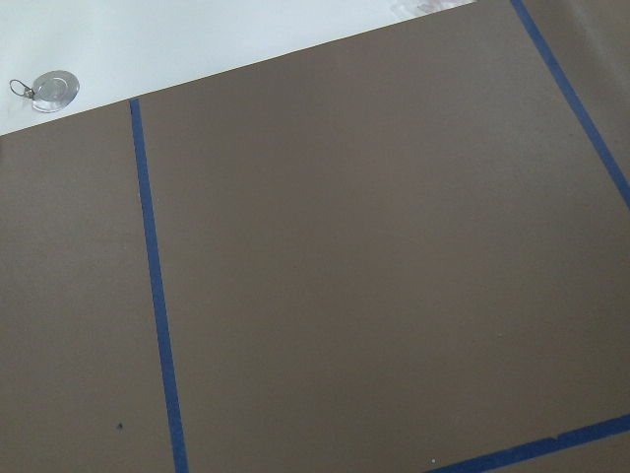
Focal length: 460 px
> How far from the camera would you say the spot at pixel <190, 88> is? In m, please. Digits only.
0.464
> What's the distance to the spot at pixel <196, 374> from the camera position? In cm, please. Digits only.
36.6
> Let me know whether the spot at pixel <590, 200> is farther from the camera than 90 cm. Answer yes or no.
No
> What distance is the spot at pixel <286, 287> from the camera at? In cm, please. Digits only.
38.3
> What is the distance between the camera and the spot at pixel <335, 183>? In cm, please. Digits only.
41.2
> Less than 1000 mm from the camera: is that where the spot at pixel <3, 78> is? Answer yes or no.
Yes
